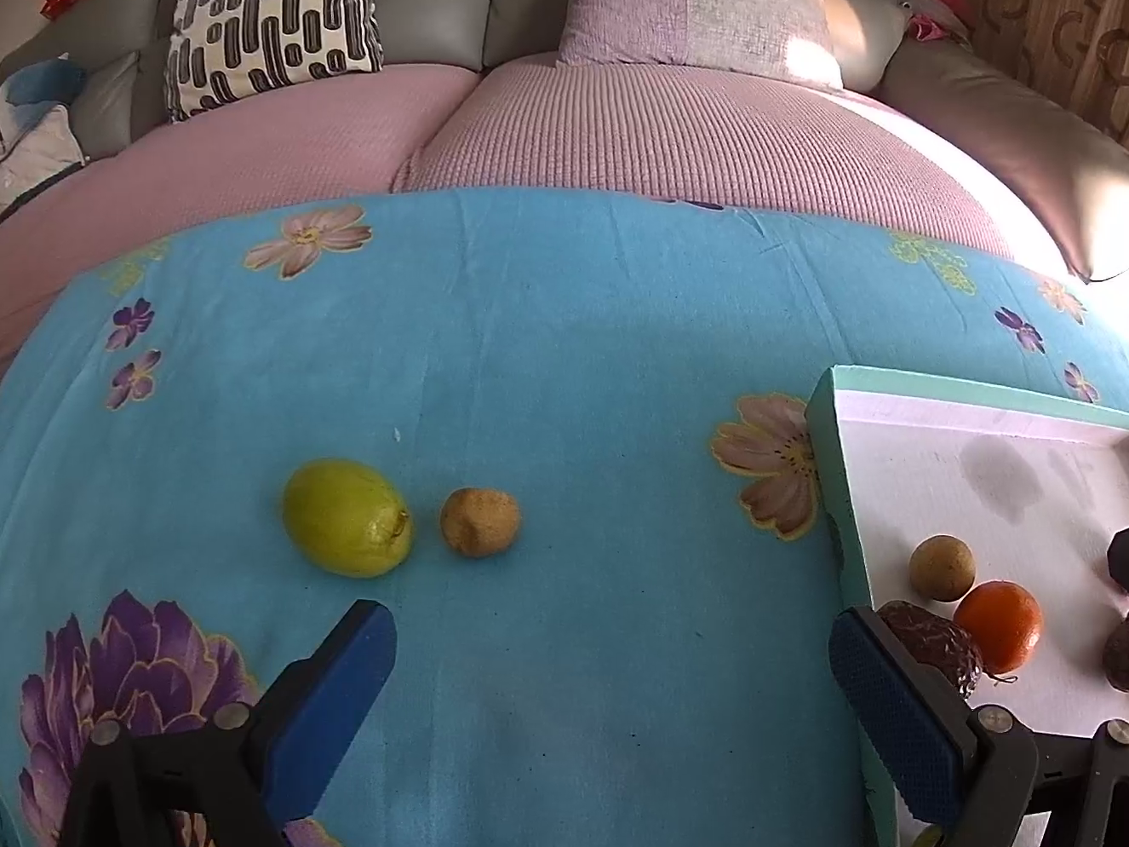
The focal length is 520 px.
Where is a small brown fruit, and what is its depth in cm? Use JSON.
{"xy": [478, 521], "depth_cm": 16.0}
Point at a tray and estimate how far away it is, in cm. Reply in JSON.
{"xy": [1036, 480], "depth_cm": 20.3}
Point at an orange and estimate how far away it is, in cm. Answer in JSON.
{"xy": [1004, 618], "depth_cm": 13.1}
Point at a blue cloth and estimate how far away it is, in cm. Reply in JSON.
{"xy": [606, 748], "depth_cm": 13.6}
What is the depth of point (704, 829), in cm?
12.3
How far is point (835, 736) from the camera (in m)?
0.140
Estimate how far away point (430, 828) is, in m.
0.116
